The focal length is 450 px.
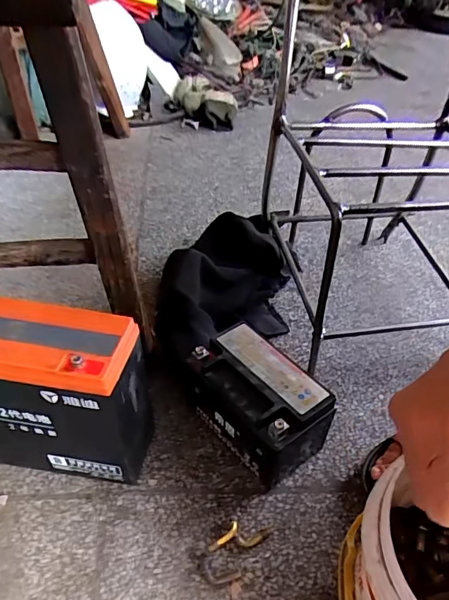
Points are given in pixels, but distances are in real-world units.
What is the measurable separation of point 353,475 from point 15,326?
36.1cm

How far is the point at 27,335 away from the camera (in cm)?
38.3

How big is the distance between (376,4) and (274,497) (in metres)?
2.154

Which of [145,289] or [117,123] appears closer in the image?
[145,289]

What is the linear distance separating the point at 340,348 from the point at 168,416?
255mm

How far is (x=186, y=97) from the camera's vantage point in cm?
118.4

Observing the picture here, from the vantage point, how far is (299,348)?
618mm

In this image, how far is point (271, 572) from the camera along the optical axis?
1.249ft

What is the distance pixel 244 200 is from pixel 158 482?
613mm

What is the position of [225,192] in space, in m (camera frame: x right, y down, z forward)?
(0.008, -0.191, 0.943)

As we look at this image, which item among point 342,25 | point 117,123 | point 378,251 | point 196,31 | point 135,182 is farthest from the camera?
point 342,25

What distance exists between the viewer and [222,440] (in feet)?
1.609

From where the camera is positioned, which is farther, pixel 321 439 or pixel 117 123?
pixel 117 123

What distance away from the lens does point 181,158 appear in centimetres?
104.0

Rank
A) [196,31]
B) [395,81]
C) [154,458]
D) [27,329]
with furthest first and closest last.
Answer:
[395,81] → [196,31] → [154,458] → [27,329]

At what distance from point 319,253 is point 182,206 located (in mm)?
273

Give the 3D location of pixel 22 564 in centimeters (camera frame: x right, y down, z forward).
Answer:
(-18.6, 24.4, 38.9)

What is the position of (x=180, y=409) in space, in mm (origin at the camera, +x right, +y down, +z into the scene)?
(-52, 134, 530)

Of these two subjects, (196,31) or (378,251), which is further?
(196,31)

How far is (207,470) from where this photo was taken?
1.534ft

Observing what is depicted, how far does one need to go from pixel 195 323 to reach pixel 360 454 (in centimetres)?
25.1

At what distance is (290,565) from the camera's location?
38.5cm

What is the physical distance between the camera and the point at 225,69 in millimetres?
1240
